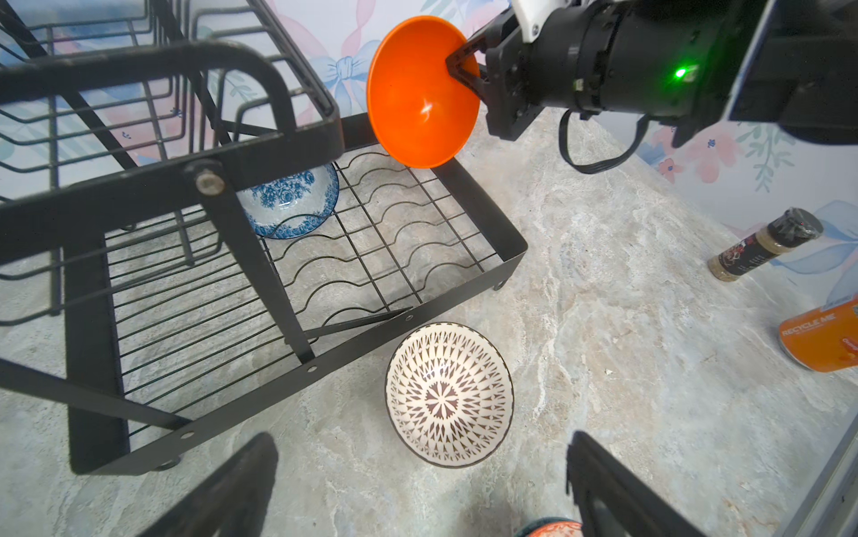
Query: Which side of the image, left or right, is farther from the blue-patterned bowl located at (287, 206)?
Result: right
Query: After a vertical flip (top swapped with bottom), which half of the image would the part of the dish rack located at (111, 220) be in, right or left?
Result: left
